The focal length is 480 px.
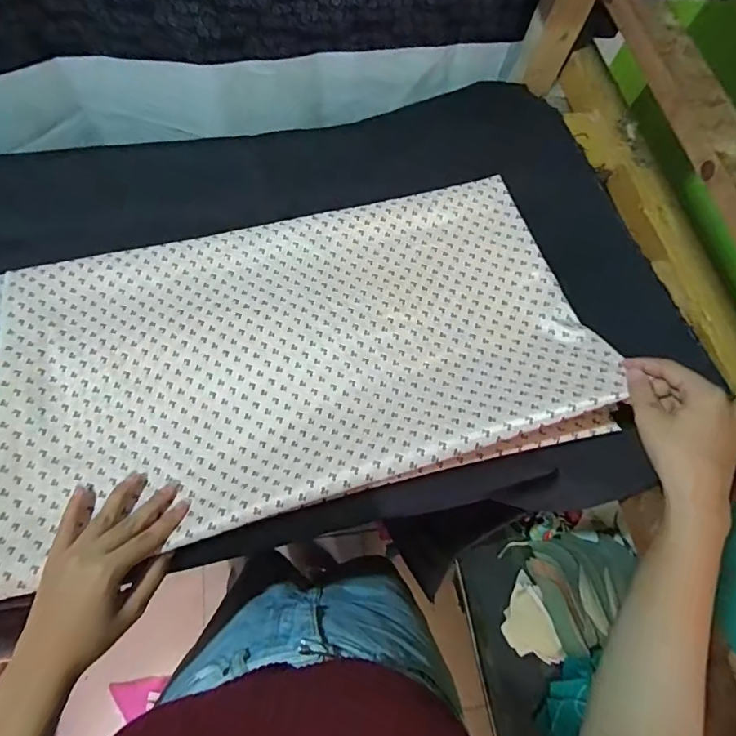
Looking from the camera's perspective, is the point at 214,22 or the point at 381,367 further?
the point at 214,22

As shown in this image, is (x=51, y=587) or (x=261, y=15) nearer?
(x=51, y=587)

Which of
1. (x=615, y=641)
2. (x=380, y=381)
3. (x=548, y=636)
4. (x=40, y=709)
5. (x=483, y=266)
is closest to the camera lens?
(x=40, y=709)

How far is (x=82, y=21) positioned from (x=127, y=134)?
18.2 centimetres

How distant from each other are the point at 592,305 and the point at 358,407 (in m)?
0.329

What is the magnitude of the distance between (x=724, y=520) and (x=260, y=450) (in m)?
0.364

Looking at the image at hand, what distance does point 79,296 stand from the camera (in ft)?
1.589

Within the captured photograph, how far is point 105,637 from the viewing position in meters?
0.362

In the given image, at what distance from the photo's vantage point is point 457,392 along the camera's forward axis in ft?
1.518

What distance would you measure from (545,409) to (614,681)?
0.198 m

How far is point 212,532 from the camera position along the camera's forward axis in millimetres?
402

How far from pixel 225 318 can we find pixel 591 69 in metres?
0.601

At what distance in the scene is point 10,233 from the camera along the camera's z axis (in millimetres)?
518

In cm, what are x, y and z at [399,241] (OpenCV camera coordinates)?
(3.6, -14.8, 54.7)

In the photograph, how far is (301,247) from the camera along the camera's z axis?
0.535 m

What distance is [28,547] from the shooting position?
1.300ft

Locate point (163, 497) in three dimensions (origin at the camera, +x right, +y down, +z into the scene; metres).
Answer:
(-0.177, 0.110, 0.421)

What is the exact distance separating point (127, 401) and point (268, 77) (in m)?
0.529

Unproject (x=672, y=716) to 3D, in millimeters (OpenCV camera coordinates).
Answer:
(201, 228, 346)

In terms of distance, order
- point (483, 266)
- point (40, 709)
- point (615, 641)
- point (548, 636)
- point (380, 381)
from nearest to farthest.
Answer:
1. point (40, 709)
2. point (615, 641)
3. point (380, 381)
4. point (483, 266)
5. point (548, 636)

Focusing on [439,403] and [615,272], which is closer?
[439,403]

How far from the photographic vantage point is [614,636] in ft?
1.255

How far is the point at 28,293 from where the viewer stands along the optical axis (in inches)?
18.61
